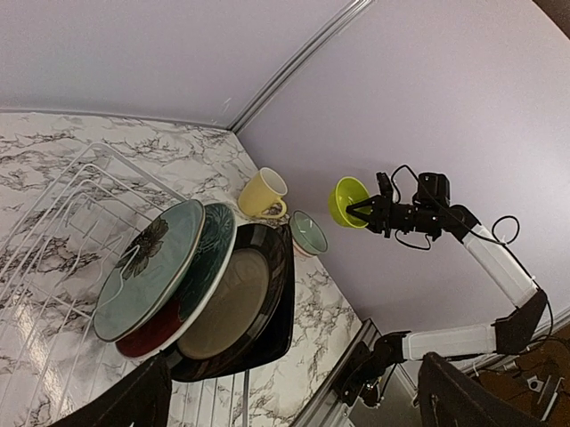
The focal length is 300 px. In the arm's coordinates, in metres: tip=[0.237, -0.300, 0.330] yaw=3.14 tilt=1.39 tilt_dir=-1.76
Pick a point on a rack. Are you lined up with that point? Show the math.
Rack: pixel (60, 253)
Where the gripper would land if lowered vertically: (101, 425)
Offset right in the image ≈ -0.136 m
Offset up in the image ≈ 0.191 m
Image right, in the arm's axes = (cos(yaw), sin(yaw)) = (cos(3.14), sin(3.14)) = (-1.000, 0.002)
Image up, in the arm's axes = (-sin(yaw), cos(yaw)) = (-0.002, -1.000)
Move = offset right × image right + offset up × image up = -0.136 × (-1.000, 0.002) + 0.191 × (-0.002, -1.000) = (0.136, -0.191) m
Goal = tip + move = (0.237, -0.300) + (0.136, -0.191) = (0.373, -0.491) m
Length of the move = √(0.136² + (-0.191)²) = 0.234 m
Lined up (within 0.02 m)? 0.234 ≥ 0.02, so no
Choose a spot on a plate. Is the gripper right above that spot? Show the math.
Plate: pixel (149, 273)
Where the gripper would land if lowered vertically: (101, 425)
Offset right in the image ≈ -0.025 m (measured parallel to the ground, though from here the point appears right of the landing spot)
Offset up in the image ≈ 0.143 m
Image right, in the arm's axes = (cos(yaw), sin(yaw)) = (cos(3.14), sin(3.14)) = (-1.000, 0.002)
Image up, in the arm's axes = (-sin(yaw), cos(yaw)) = (-0.002, -1.000)
Move = offset right × image right + offset up × image up = -0.025 × (-1.000, 0.002) + 0.143 × (-0.002, -1.000) = (0.025, -0.143) m
Goal = tip + move = (0.237, -0.300) + (0.025, -0.143) = (0.262, -0.443) m
Length of the move = √(0.025² + (-0.143)²) = 0.145 m
Lined up (within 0.02 m)? 0.145 ≥ 0.02, so no
